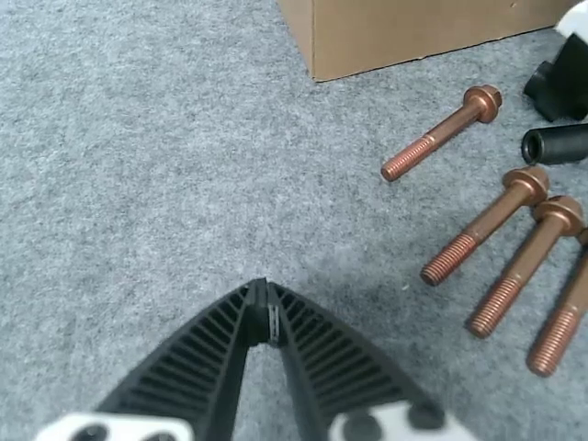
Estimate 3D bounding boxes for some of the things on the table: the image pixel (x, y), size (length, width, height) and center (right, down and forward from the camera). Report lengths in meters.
copper bolt: [557, 217]; [0.073, 0.019, 0.017]; [0.096, 0.019, 0.177] m
copper bolt: [527, 186]; [0.073, 0.018, 0.017]; [0.085, 0.004, 0.186] m
copper bolt: [482, 104]; [0.073, 0.017, 0.018]; [0.073, -0.044, 0.212] m

